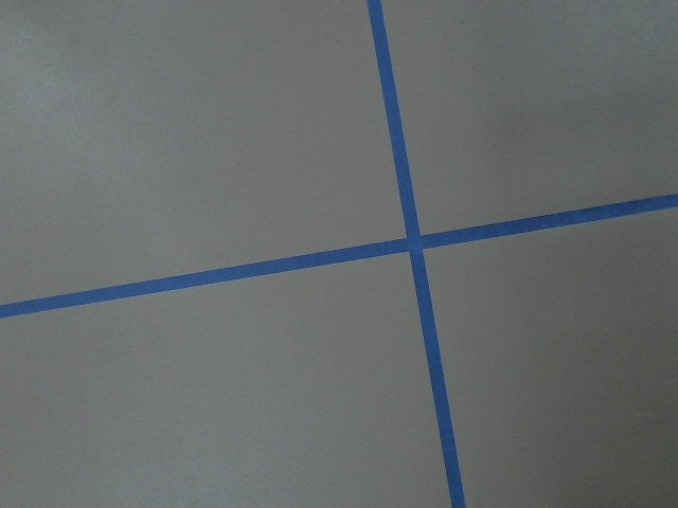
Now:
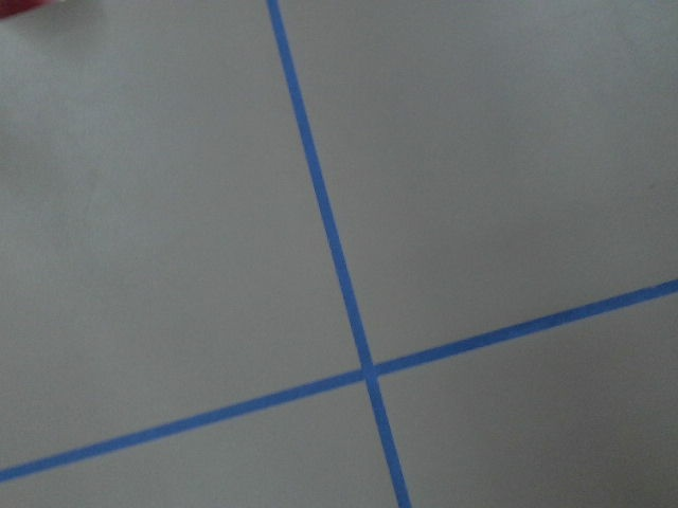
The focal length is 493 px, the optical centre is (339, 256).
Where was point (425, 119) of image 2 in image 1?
out of view
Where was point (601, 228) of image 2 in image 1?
out of view
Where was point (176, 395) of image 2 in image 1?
[201, 245]
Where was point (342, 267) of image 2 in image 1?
[399, 125]
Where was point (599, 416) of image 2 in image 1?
[656, 315]
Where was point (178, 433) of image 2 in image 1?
[201, 285]
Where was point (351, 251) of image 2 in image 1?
[410, 108]
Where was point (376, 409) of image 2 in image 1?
[417, 282]
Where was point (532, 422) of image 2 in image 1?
[583, 314]
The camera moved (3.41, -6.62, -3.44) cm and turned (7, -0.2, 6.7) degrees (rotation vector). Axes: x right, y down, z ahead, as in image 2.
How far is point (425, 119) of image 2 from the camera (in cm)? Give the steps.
Same point in image 1: out of view, so can't triangulate
Depth by eye ~ 42.2 cm
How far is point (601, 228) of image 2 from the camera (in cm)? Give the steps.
Same point in image 1: out of view, so can't triangulate
Depth by eye ~ 39.8 cm
